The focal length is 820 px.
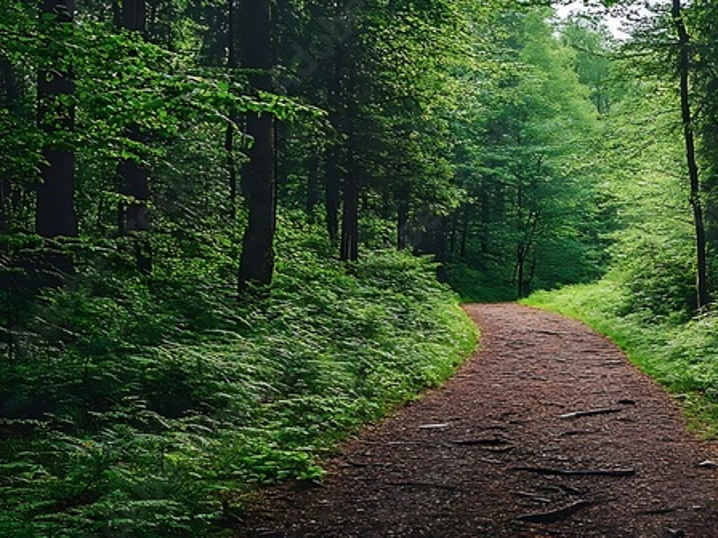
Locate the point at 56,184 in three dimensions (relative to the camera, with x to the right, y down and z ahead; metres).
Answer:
(-4.20, -1.21, 12.91)

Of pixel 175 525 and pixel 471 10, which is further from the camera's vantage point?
pixel 471 10

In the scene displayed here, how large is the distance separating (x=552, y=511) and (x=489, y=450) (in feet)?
6.67

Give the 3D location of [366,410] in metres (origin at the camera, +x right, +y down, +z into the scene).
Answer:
(0.11, 1.59, 9.41)

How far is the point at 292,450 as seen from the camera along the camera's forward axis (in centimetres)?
748

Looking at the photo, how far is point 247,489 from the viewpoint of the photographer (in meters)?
6.50

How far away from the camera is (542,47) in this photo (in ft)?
121

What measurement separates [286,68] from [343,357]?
20.6 ft

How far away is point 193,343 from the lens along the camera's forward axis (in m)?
10.4

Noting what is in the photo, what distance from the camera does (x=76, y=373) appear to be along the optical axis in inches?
337

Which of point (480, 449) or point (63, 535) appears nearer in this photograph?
point (63, 535)

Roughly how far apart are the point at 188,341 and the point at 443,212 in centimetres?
1262

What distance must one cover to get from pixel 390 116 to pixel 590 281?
26.8 metres

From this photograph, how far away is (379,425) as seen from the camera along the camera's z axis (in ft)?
30.0

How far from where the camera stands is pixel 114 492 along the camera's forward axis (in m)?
5.85

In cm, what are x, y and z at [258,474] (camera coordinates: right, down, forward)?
(-75, 162, 677)

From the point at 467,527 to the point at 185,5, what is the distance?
1292 cm

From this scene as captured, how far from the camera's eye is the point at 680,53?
616 inches

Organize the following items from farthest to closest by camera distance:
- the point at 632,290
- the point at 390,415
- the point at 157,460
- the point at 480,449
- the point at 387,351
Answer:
the point at 632,290 > the point at 387,351 > the point at 390,415 > the point at 480,449 > the point at 157,460

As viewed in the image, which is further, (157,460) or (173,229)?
(173,229)

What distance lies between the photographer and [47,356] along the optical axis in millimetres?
9823

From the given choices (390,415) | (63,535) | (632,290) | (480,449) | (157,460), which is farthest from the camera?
(632,290)

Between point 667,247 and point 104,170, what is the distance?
15165mm
